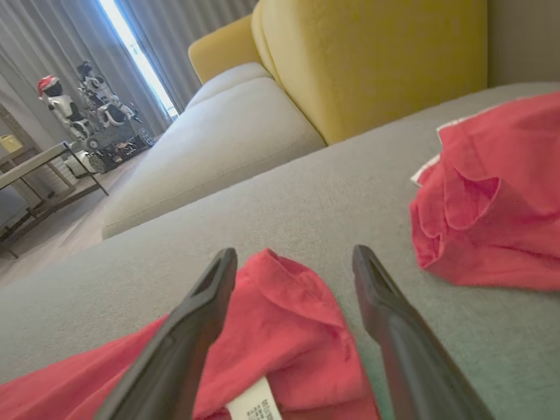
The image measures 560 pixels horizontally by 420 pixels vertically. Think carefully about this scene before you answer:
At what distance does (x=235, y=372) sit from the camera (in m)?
0.142

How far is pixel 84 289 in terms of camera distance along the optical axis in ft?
1.084

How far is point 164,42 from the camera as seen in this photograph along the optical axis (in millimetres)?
3252

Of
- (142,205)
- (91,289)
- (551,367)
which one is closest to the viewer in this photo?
(551,367)

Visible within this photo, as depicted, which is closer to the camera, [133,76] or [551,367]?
[551,367]

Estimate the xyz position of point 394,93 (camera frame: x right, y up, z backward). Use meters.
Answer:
(0.202, 0.205, -0.513)

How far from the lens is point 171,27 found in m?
3.200

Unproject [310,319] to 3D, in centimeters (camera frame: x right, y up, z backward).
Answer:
(1.5, -5.5, -13.9)

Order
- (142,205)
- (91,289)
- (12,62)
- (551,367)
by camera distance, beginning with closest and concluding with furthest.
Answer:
1. (551,367)
2. (91,289)
3. (142,205)
4. (12,62)

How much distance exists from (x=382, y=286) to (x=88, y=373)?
0.686ft

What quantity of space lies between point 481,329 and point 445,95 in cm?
50.9

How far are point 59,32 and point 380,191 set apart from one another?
4.084 m

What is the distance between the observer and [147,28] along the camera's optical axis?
10.422 feet

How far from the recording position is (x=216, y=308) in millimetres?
80

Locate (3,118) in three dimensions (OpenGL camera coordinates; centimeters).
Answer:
(-265.0, 87.7, -280.8)

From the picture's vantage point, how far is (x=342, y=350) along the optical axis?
5.02 inches

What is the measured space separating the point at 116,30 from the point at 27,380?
385.2 cm

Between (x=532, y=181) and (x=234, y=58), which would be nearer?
(x=532, y=181)

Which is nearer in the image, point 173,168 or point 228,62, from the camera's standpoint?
point 173,168

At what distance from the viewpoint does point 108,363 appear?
190 millimetres

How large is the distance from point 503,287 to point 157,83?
154.10 inches

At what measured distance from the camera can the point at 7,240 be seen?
229.5 centimetres

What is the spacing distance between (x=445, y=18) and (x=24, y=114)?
13.314 feet
